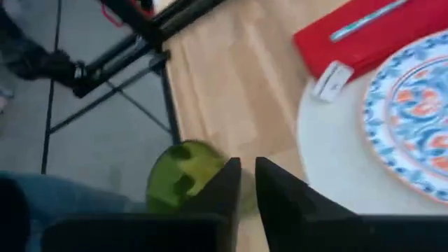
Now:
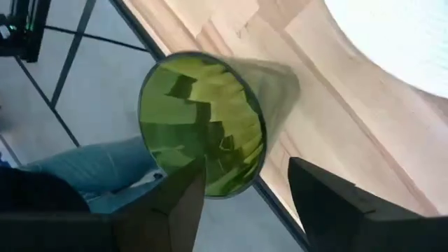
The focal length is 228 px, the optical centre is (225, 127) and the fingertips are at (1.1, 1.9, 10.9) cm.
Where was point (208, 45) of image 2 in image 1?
[215, 144]
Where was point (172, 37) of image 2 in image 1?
[192, 128]
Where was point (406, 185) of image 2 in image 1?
out of view
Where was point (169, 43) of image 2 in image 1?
[187, 130]
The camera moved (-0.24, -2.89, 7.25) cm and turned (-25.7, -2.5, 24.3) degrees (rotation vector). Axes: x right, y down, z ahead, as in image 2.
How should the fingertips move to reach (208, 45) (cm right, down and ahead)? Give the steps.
In image 1: (215, 144)
Lens distortion: small
With the camera's turn undone = (215, 144) rotated by (25.7, 2.5, -24.3) degrees = (210, 42)
Shift in y = 42 - 45 = -3 px, too small to triangulate
Depth: about 27.6 cm
Right of the camera = (x - centre x) * depth / focal length = (208 - 225) * 27.6 / 228 = -2.1 cm
Down from the camera = (y - centre y) * depth / focal length = (45 - 127) * 27.6 / 228 = -9.9 cm
Offset = (right, down, depth) - fingertips = (-2.1, -9.9, 27.6) - (1.1, 1.9, 10.9) = (-3.2, -11.8, 16.7) cm
Between the fingers? no
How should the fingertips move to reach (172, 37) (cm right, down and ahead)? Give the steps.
In image 1: (192, 128)
Lens distortion: small
With the camera's turn undone = (192, 128) rotated by (25.7, 2.5, -24.3) degrees = (180, 36)
Shift in x = 180 - 172 = 8 px, too small to triangulate
Depth: about 29.7 cm
Right of the camera = (x - centre x) * depth / focal length = (172 - 225) * 29.7 / 228 = -6.9 cm
Down from the camera = (y - centre y) * depth / focal length = (37 - 127) * 29.7 / 228 = -11.7 cm
Offset = (right, down, depth) - fingertips = (-6.9, -11.7, 29.7) - (1.1, 1.9, 10.9) = (-8.0, -13.6, 18.8) cm
Between the fingers? no
